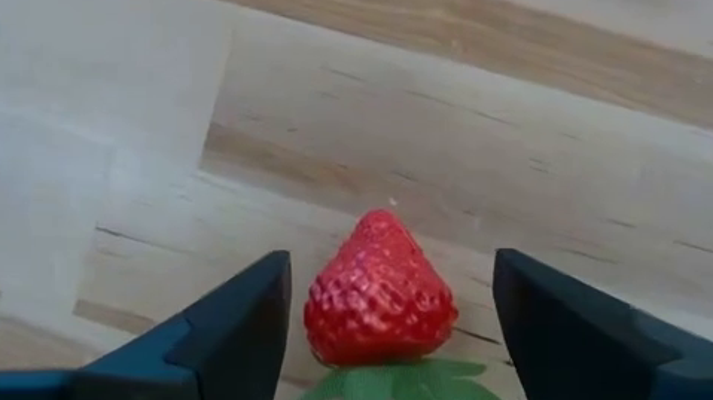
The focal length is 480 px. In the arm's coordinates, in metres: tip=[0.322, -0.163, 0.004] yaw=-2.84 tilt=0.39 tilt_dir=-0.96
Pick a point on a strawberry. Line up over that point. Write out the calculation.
Strawberry: at (381, 295)
Going straight down, the gripper lands at: (397, 271)
Error right in the image ~ -0.003 m
Error up in the image ~ -0.003 m
Image right, in the arm's axes = (cos(yaw), sin(yaw)) = (cos(-2.84), sin(-2.84)) = (-0.955, -0.297)
Image up, in the arm's axes = (-sin(yaw), cos(yaw)) = (0.297, -0.955)
Move = error right * image right + error up * image up = -0.003 * (-0.955, -0.297) + (-0.003) * (0.297, -0.955) = (0.002, 0.004) m
Goal = tip + move = (0.322, -0.163) + (0.002, 0.004) = (0.324, -0.159) m
Length of the move = sqrt(0.002**2 + 0.004**2) = 0.004 m
Lined up to begin with (within 0.02 m)? 0.004 < 0.02, so yes
